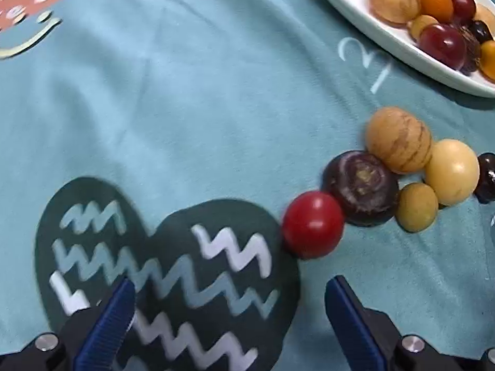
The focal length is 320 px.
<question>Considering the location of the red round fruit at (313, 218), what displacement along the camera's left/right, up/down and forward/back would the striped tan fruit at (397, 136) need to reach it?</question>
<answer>5.1 centimetres left / 4.1 centimetres down / 1.1 centimetres back</answer>
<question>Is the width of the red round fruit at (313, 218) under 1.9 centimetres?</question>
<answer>no</answer>
